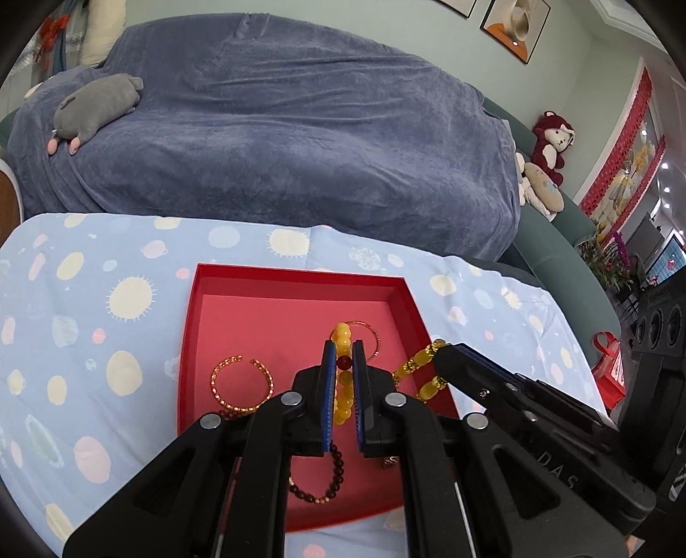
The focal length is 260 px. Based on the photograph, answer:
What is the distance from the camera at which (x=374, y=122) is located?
38.21 inches

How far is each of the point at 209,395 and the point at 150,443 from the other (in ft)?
0.258

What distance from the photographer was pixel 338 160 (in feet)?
2.536

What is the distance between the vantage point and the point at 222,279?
0.855 feet

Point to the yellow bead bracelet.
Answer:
(343,378)

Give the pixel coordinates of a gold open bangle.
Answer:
(242, 386)

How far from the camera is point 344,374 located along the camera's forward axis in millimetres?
119

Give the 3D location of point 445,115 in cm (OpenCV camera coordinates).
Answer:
(51.8, -82.9, 108.2)

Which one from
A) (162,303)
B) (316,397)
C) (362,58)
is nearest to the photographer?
(316,397)

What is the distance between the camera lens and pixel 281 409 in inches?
2.93

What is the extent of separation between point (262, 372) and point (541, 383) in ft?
0.774

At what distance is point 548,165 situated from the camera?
58.02 inches

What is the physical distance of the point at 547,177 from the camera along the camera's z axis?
136.8cm

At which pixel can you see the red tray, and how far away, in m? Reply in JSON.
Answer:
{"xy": [296, 296], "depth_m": 0.305}

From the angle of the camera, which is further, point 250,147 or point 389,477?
point 250,147

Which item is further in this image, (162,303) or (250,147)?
(250,147)

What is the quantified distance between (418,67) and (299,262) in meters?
1.375

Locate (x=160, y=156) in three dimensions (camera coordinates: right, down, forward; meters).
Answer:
(-0.537, -0.361, 0.575)

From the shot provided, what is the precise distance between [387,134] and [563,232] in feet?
4.870

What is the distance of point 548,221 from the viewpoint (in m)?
1.296
